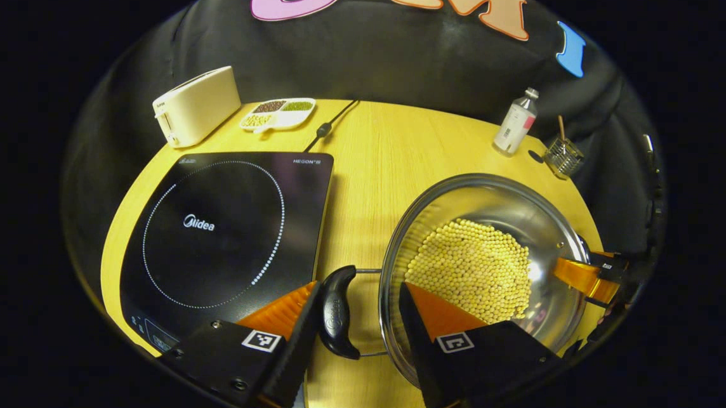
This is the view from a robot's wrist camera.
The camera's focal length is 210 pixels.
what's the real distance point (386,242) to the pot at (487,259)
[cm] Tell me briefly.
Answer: It comes to 11.8 centimeters.
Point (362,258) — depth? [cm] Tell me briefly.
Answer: 20.2 centimeters.
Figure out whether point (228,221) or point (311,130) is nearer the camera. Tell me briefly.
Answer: Point (228,221), it seems.
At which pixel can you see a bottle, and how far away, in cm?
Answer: (515,122), 28.6 centimeters
